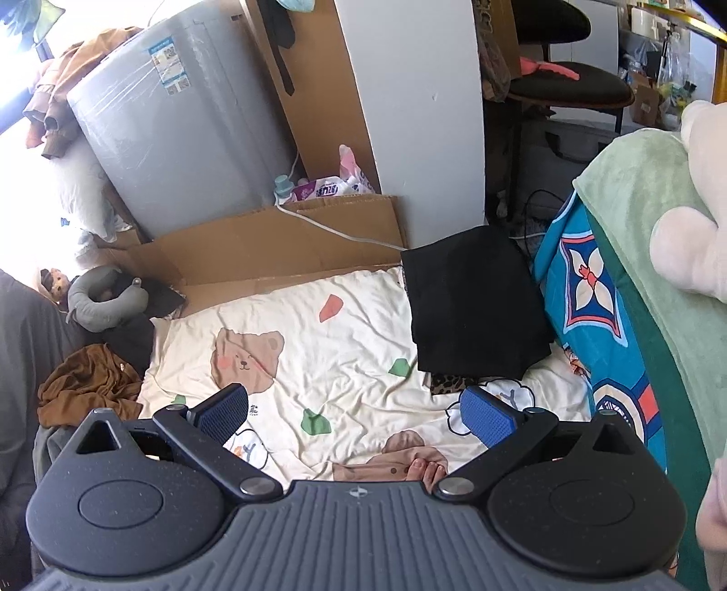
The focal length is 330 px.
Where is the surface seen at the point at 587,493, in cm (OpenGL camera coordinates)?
(4.3, -3.5, -4.7)

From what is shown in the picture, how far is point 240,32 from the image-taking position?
0.645 m

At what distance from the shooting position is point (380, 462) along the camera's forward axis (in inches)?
22.51

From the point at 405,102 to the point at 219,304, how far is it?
0.754m

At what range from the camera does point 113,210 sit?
0.799 m

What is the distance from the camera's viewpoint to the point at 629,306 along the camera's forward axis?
0.350 metres

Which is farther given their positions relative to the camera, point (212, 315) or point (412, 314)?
point (212, 315)

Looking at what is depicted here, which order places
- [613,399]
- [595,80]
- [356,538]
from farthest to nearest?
[595,80] → [613,399] → [356,538]

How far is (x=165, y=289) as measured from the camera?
997 millimetres

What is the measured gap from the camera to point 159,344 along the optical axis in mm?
850

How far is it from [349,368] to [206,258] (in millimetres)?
579

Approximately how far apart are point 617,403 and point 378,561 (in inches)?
20.94

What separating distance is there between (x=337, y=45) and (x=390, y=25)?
35.2 centimetres

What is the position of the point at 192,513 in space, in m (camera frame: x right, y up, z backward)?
(-0.029, -0.035, -0.045)

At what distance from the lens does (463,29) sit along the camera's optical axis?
1.379 ft

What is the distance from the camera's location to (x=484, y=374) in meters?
0.600

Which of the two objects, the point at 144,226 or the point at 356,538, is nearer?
the point at 356,538

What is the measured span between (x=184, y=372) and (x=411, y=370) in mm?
583

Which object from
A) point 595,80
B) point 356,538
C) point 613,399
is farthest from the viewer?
point 595,80

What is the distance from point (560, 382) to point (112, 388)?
1.090 metres

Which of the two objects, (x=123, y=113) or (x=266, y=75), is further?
(x=266, y=75)

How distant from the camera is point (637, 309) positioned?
33.0cm

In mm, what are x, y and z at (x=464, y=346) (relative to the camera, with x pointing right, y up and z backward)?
(193, -69, -605)
